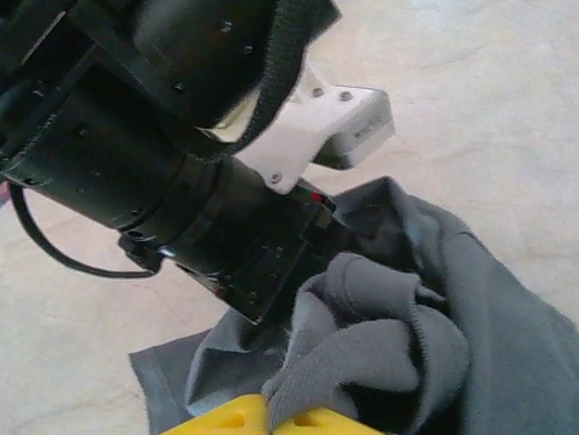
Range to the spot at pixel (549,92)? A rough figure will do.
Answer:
40 centimeters
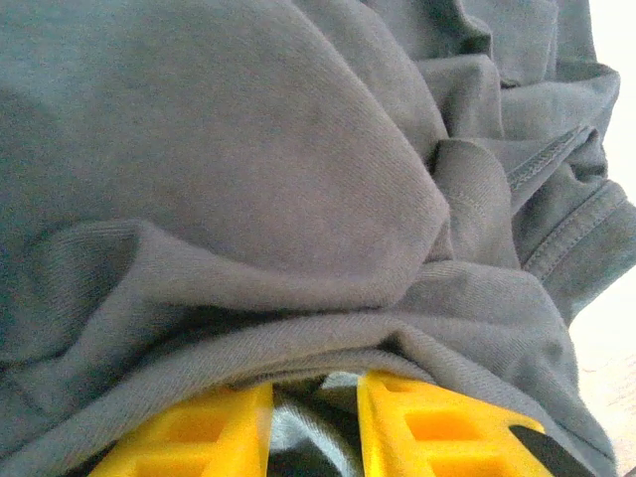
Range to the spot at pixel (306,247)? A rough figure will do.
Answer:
8 centimeters
